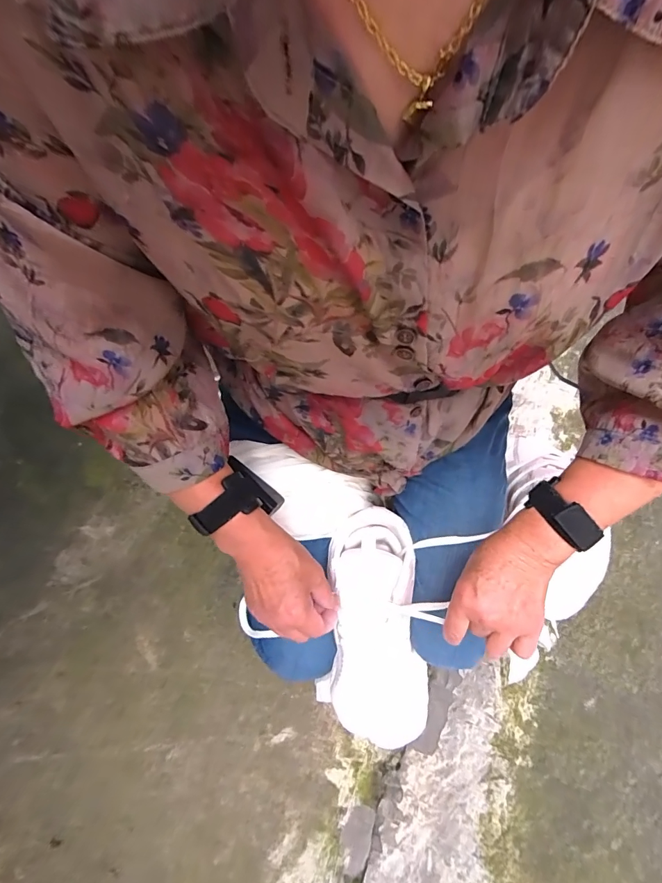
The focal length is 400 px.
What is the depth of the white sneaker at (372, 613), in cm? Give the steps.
Opposite edges: (373, 506), (373, 745)
Real span across the line of sight ≈ 27.8 cm
Span in pixels = 745 - 506 = 239 px
Depth = focal length × real span / span in pixels = 400 × 27.8 / 239 = 46.5 cm
